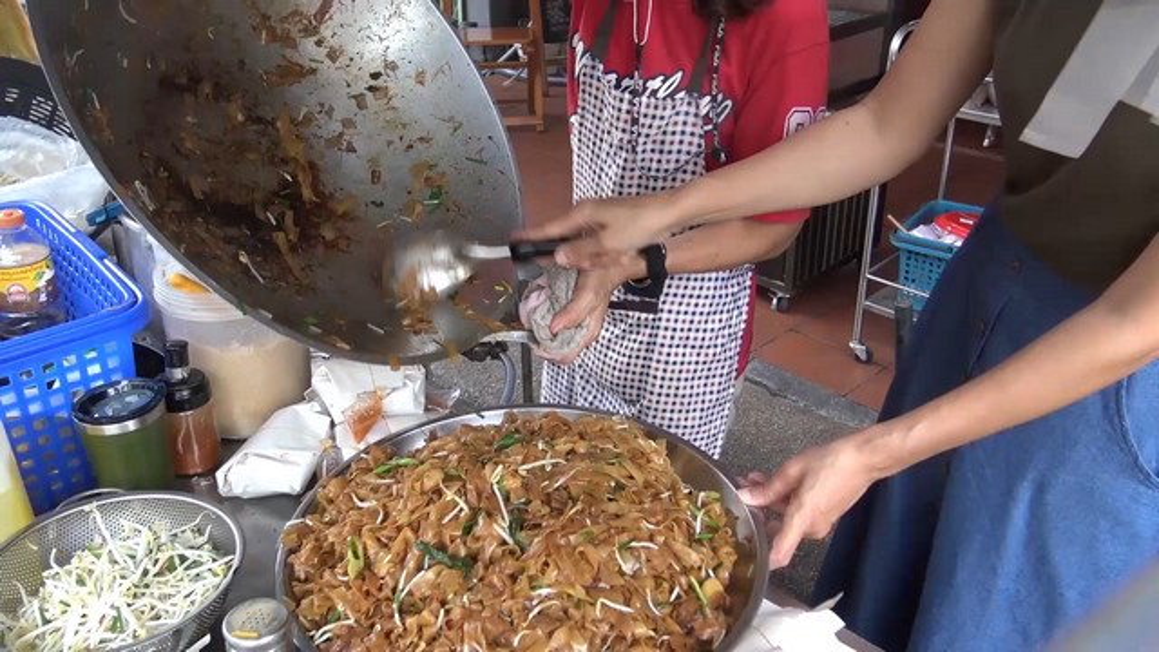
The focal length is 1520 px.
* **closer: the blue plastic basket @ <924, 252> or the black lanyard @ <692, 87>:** black lanyard
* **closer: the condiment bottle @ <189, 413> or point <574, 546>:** point <574, 546>
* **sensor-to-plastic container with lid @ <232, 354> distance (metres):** 2.0
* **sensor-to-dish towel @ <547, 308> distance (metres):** 2.0
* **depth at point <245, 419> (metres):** 2.0
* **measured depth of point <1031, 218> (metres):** 1.9
